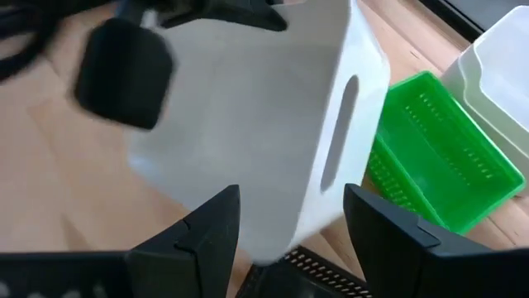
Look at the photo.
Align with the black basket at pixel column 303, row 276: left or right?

Right

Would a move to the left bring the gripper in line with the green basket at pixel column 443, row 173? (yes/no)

No

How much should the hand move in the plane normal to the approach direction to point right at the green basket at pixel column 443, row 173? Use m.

Right 0.205m and down 0.085m

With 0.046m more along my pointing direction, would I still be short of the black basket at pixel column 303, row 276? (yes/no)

Yes

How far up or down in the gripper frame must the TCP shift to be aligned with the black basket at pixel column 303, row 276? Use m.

Down 0.155m

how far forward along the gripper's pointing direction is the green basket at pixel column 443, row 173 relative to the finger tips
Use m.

Roughly 0.200m

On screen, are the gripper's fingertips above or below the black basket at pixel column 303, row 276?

Above

